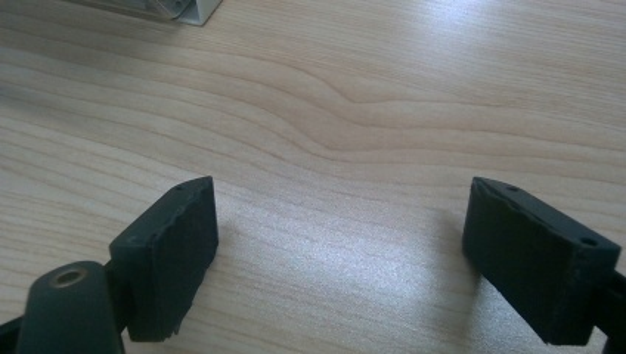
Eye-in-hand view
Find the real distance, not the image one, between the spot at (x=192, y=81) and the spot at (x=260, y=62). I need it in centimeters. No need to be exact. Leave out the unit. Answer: 3
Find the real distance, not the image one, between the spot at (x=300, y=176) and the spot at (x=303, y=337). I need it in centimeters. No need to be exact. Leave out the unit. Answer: 5
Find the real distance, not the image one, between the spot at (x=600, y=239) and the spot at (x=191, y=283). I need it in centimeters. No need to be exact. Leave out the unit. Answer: 9
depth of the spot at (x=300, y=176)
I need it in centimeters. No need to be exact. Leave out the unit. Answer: 12
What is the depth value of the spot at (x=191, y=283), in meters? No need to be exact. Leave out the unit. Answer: 0.08
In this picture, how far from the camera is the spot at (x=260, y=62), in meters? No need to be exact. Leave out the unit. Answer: 0.14
